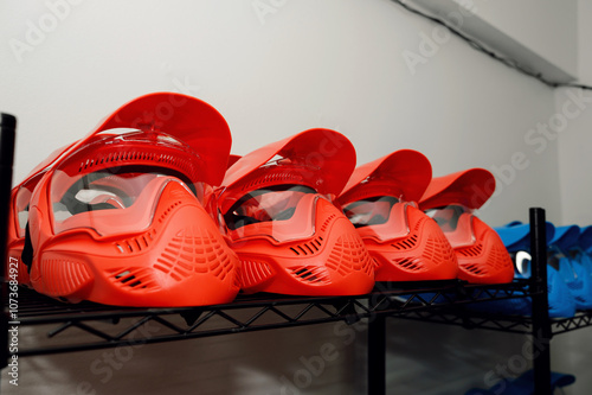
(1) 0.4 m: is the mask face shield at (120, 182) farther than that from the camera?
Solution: Yes.
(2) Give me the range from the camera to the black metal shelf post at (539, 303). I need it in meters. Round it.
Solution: 0.93
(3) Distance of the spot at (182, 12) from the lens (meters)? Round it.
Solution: 1.00
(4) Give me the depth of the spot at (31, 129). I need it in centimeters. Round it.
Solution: 82
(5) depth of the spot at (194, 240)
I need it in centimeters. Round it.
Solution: 55
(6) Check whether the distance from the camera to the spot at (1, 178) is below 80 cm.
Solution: Yes.
